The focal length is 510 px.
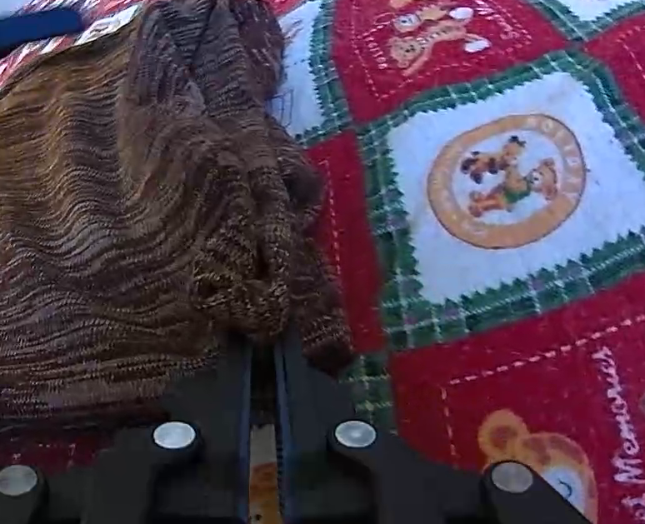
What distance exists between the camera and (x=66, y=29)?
0.675 ft

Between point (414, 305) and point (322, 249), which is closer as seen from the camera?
point (414, 305)

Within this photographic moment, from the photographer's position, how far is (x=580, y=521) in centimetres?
6.2

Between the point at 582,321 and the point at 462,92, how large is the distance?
103 mm

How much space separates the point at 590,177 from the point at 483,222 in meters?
0.035

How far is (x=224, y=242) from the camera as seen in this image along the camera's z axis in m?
0.133

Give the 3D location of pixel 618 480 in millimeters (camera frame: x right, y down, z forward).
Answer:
(64, 48, 89)

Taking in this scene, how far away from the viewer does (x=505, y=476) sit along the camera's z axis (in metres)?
0.072

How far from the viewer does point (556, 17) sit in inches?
7.13

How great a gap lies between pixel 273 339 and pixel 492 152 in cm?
9.5

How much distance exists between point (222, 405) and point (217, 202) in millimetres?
66

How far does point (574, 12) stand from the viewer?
0.177 m

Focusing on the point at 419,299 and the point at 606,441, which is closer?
the point at 606,441

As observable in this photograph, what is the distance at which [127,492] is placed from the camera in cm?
6.5

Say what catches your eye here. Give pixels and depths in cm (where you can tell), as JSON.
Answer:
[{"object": "red patterned quilt", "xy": [626, 92], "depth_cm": 14.3}, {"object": "brown striped knit garment", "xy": [101, 225]}]

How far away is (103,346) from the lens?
14.2 centimetres

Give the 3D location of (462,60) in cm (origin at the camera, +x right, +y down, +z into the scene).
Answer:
(5.8, -7.9, 19.0)

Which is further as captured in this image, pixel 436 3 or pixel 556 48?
pixel 436 3
